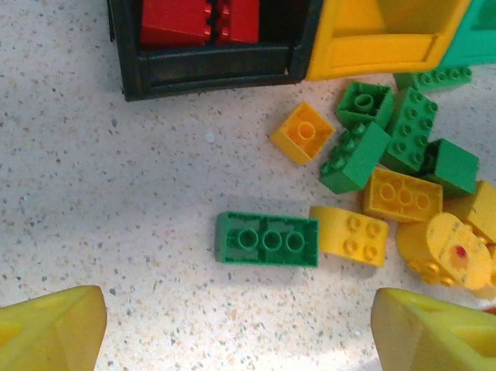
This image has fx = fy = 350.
Which side of the gripper, from the camera's view, would an incorrect description put the small orange-yellow lego at (302, 131) on, left or right? left
If an object at the centre and the yellow container at (395, 16) were listed from right to left, would the yellow container at (395, 16) be listed after or before the centre object? before
